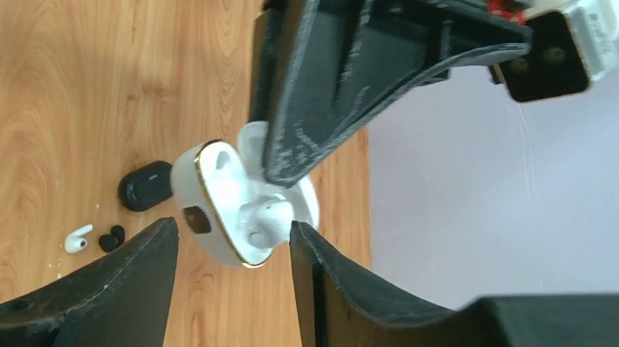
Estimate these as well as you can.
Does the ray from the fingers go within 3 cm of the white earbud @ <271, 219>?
Yes.
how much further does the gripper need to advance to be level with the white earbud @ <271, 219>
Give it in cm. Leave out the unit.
0.9
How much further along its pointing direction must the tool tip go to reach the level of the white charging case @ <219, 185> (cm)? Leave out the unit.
2.1
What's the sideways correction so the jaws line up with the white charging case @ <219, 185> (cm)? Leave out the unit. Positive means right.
-0.6
